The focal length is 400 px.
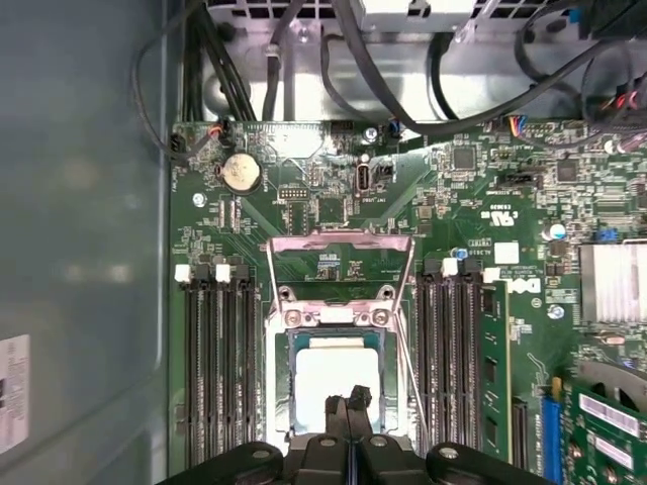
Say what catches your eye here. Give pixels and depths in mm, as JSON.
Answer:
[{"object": "green motherboard", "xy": [304, 202], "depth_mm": 223}]

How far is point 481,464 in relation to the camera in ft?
0.323

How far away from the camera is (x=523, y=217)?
223 mm

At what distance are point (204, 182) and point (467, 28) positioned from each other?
0.181 m

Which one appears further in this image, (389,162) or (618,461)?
(389,162)

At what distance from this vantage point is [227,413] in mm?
214

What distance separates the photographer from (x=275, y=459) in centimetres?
10.0

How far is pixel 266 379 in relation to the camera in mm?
216

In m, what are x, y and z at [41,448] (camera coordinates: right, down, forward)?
(-0.086, 0.061, 0.121)

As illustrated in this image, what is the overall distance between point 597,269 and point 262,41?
232mm

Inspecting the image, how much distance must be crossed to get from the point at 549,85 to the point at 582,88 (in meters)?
0.026

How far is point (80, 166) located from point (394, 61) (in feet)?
0.603

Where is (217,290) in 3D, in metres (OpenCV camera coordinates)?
(-0.056, 0.023, 0.214)

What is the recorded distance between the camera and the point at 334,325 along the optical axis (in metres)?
0.214

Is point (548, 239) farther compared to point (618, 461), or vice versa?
point (548, 239)

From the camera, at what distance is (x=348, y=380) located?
20.8 cm

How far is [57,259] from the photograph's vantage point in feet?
0.424
